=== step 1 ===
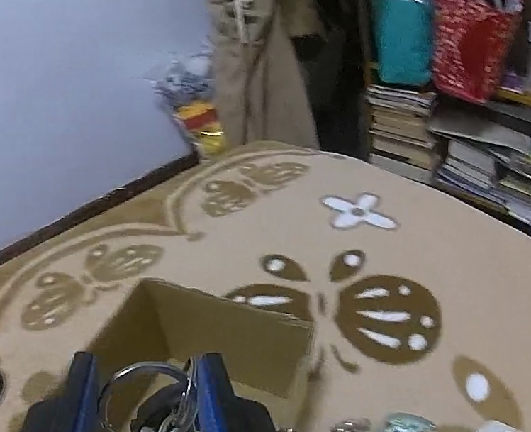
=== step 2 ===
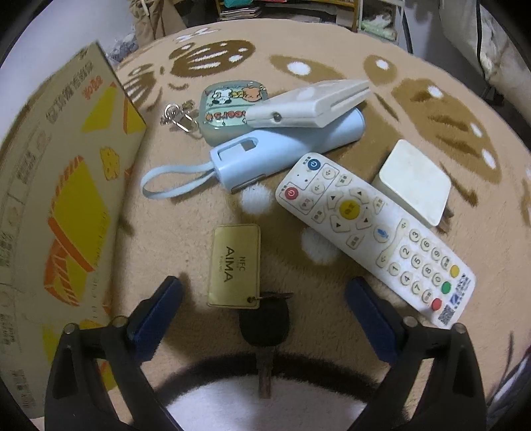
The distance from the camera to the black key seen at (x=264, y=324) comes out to 100mm.
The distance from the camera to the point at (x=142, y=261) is 121mm.
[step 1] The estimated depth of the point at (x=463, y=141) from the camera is 1136mm.
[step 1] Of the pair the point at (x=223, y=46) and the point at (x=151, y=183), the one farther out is the point at (x=151, y=183).
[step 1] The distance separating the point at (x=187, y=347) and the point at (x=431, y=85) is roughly 1053mm.
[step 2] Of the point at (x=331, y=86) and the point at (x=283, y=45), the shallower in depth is the point at (x=331, y=86).
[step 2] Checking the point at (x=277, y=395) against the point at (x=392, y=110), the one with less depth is the point at (x=277, y=395).
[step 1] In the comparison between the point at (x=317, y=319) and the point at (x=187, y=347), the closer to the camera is the point at (x=187, y=347).
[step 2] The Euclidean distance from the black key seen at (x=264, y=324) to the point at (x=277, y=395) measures 49mm.
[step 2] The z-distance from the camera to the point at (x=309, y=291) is 108mm.
